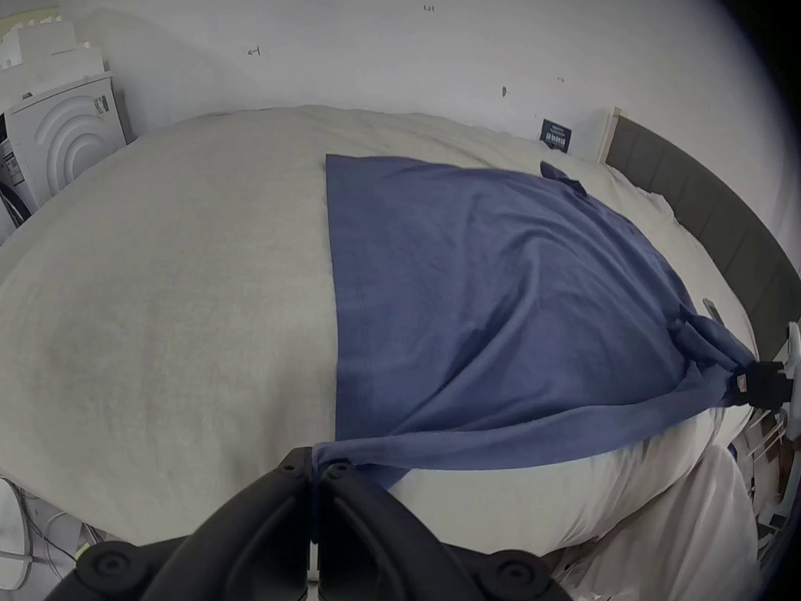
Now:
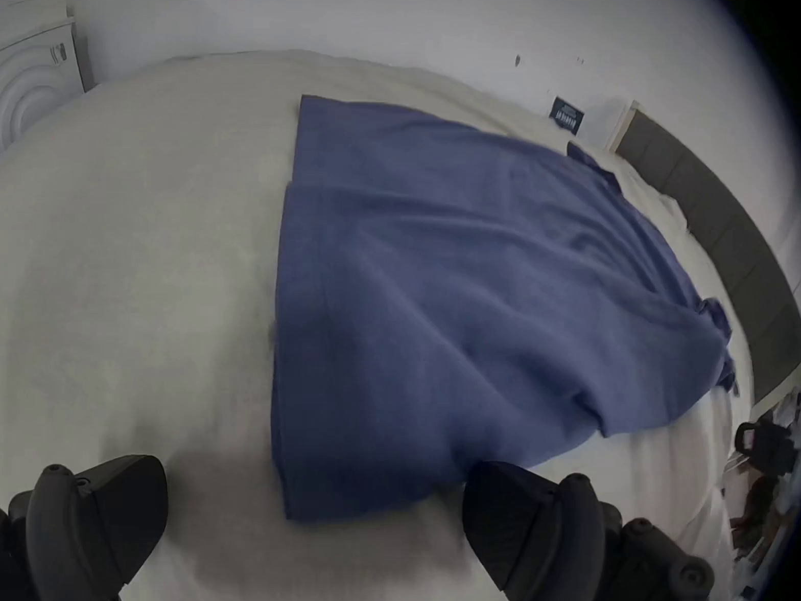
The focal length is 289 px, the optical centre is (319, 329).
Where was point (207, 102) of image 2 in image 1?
[256, 160]
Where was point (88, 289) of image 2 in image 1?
[210, 273]
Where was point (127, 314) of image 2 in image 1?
[242, 283]
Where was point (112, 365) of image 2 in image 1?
[236, 306]
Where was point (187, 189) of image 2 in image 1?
[263, 221]
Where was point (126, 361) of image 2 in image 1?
[246, 304]
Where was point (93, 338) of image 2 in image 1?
[220, 295]
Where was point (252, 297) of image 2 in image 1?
[315, 273]
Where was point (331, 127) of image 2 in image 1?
[350, 179]
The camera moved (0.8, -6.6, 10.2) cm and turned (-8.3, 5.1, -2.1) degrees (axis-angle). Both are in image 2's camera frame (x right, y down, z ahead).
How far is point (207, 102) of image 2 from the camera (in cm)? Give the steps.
In image 1: (256, 160)
Lens distortion: too large to triangulate
Depth by eye ~ 26.6 cm
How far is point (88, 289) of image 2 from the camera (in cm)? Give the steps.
In image 1: (210, 273)
Lens distortion: too large to triangulate
Depth by eye ~ 12.2 cm
